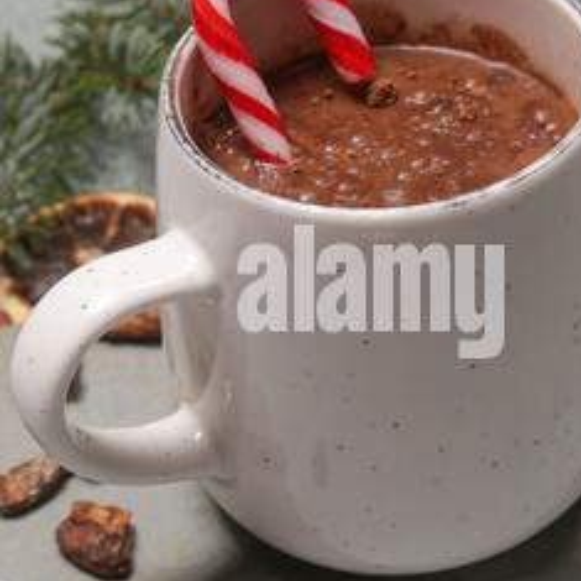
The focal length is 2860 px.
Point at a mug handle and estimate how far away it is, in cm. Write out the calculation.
Position in the image: (70, 344)
Edge pixels: (100, 480), (122, 250)
Apparent size = √((122 − 100)² + (480 − 250)²) = 231 px
Real size ≈ 4.5 cm
Depth = focal length × real size / apparent size = 2860 × 4.5 / 231 = 55.7 cm
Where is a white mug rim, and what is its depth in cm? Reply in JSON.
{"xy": [433, 206], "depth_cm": 53.5}
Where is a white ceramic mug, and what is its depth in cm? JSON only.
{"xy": [374, 396], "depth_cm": 55.3}
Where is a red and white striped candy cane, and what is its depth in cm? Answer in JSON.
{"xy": [231, 43], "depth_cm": 57.2}
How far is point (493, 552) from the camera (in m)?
0.588
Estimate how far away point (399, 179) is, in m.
0.566
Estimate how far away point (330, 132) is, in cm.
58.5
